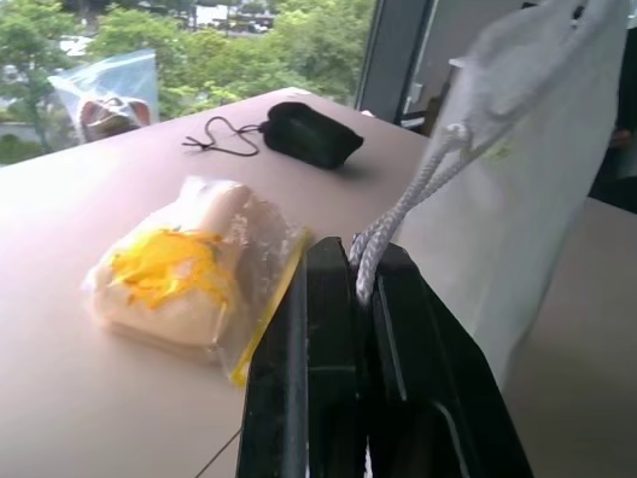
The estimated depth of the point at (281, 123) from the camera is 66 cm.
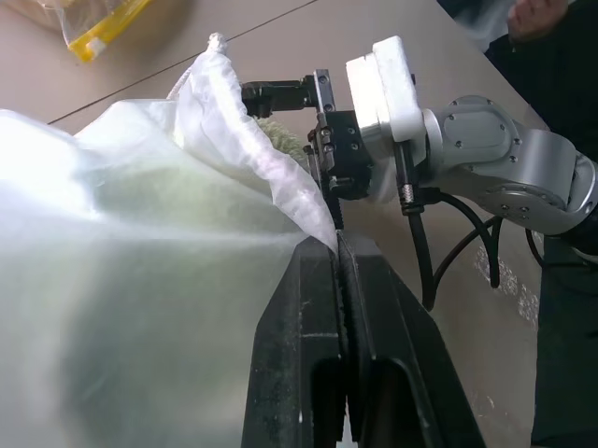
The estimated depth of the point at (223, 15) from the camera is 32 cm.
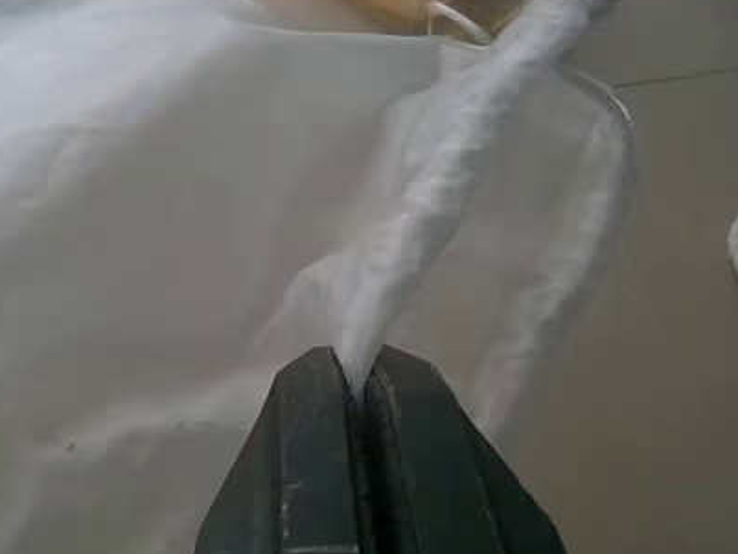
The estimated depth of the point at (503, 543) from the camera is 6 cm.
